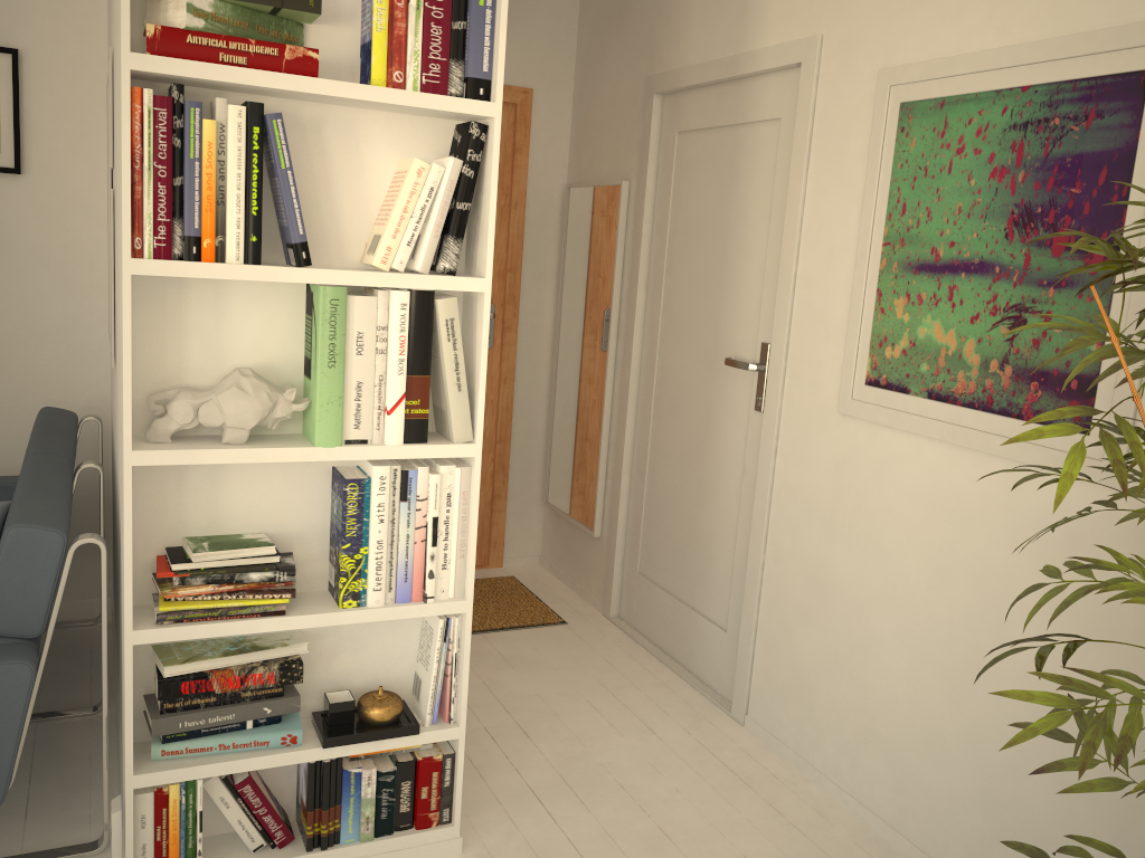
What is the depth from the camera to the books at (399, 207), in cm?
206.7
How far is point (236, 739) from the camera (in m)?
2.14
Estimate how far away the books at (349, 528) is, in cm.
217.8
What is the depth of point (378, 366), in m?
2.13
